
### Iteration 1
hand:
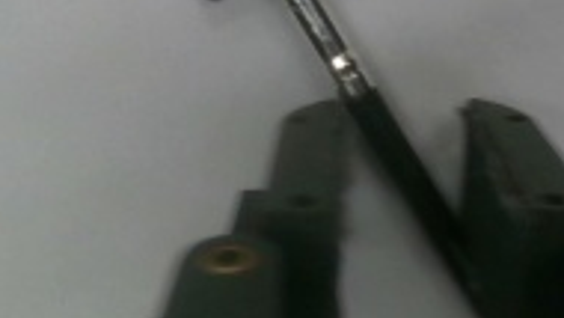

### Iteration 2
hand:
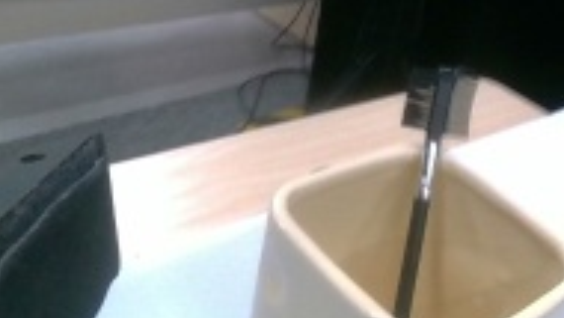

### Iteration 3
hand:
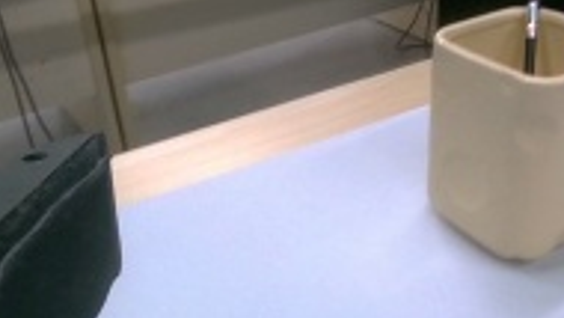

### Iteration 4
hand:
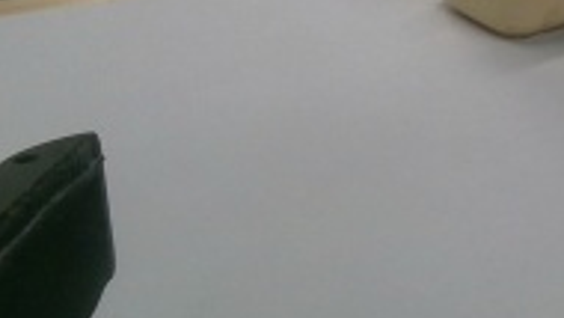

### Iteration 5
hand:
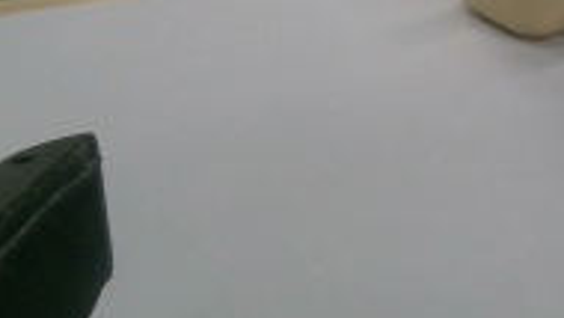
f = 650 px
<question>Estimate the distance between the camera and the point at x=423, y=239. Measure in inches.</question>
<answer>around 9.8 inches</answer>
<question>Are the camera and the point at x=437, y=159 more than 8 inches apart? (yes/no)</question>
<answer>yes</answer>
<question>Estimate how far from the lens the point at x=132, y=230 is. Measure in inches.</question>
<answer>around 10.2 inches</answer>
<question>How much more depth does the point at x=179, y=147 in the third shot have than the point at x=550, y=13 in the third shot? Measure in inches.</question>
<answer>around 6.4 inches</answer>
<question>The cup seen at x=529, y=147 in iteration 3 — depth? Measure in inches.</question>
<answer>around 11.3 inches</answer>
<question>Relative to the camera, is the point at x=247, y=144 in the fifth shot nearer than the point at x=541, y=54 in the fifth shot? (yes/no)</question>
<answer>yes</answer>
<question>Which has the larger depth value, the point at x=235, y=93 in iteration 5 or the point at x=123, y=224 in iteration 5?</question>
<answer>the point at x=235, y=93 in iteration 5</answer>
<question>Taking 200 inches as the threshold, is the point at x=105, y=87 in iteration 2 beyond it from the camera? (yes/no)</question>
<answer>no</answer>
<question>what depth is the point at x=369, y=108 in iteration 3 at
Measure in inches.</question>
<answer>around 20.7 inches</answer>
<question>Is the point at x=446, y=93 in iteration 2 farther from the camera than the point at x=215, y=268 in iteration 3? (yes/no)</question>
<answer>no</answer>
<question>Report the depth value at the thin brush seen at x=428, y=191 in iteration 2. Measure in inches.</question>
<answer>around 8.9 inches</answer>
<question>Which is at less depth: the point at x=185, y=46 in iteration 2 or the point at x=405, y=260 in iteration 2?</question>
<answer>the point at x=405, y=260 in iteration 2</answer>
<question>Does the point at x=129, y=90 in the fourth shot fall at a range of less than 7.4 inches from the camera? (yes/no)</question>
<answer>no</answer>
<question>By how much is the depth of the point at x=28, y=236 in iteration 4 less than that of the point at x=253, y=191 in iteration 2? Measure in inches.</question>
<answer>13.3 inches</answer>
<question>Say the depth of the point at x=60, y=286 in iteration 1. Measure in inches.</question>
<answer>around 4.6 inches</answer>
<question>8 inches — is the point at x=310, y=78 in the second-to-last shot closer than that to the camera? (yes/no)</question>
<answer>no</answer>
